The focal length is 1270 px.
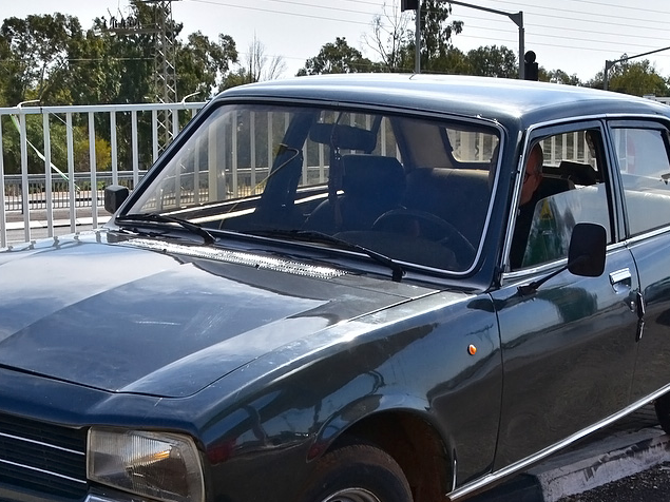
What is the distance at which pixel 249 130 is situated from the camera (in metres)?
5.56

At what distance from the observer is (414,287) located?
4.59 metres

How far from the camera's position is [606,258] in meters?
5.29

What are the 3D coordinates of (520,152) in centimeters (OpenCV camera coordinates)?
(72, -38, 501)

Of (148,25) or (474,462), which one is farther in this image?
(148,25)

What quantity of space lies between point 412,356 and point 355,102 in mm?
1476

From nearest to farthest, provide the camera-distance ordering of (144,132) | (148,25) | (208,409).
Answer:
(208,409) < (144,132) < (148,25)

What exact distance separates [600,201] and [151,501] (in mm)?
2791

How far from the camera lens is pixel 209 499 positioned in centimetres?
354

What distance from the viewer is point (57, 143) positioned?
25.9 ft

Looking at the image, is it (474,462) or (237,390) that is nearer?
(237,390)

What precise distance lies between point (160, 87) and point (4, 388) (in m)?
70.7

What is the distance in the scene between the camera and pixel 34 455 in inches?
147

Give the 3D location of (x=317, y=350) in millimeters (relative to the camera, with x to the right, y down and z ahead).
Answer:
(-55, 305, 3873)

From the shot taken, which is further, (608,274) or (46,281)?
(608,274)

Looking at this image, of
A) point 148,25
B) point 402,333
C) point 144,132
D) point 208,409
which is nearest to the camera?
point 208,409

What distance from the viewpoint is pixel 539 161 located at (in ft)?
17.0

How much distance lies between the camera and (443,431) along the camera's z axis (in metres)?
4.34

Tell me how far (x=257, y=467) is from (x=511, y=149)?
1927 millimetres

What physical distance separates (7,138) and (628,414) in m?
4.05

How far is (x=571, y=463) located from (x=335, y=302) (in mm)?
2475

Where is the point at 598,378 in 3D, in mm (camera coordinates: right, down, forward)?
(1097, 531, 5319)

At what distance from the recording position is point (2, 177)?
7251 millimetres
